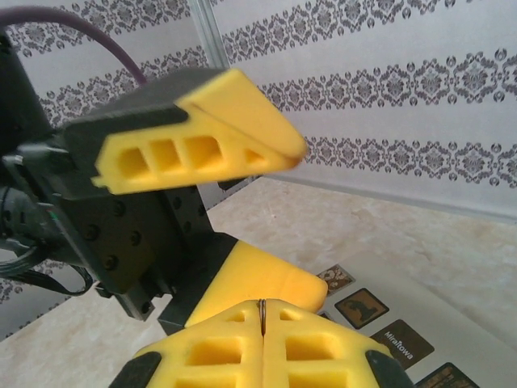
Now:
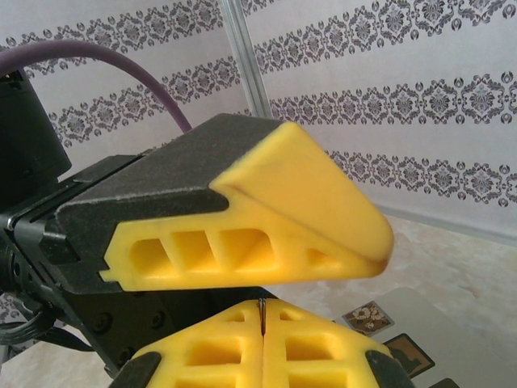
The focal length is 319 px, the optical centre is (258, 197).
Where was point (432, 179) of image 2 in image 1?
[392, 158]
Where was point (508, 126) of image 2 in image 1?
[454, 106]
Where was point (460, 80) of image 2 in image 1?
[412, 65]
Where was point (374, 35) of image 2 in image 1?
[334, 24]
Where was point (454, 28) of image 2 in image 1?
[404, 17]
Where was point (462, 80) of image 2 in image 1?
[414, 65]
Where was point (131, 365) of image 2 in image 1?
on the gripper
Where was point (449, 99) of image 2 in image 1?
[403, 83]
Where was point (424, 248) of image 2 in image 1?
[385, 221]
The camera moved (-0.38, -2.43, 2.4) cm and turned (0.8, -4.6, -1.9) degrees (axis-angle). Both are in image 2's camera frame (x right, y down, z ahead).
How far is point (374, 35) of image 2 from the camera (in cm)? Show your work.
Same point in image 1: (334, 24)
Lens distortion: small
Corrected for the turn = (334, 24) rotated by (-0.8, 4.6, 1.9) degrees = (367, 29)
Disparity in x = 367 - 374 = -7 px, too small to triangulate
Depth by eye ~ 53.4 cm
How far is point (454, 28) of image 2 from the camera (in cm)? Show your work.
Same point in image 1: (404, 17)
Lens distortion: small
Corrected for the turn = (404, 17) rotated by (-0.8, 4.6, 1.9) degrees = (441, 21)
Disparity in x = 441 - 454 = -13 px
Pixels from centre = 441 - 258 = 183 px
Depth = (focal length * move right - pixels from centre * move ahead) / disparity = (319 * (-0.38) - 183 * 2.4) / (-13) = (-121.22 - 439.2) / (-13) = -560.42 / (-13) = 43.1 cm
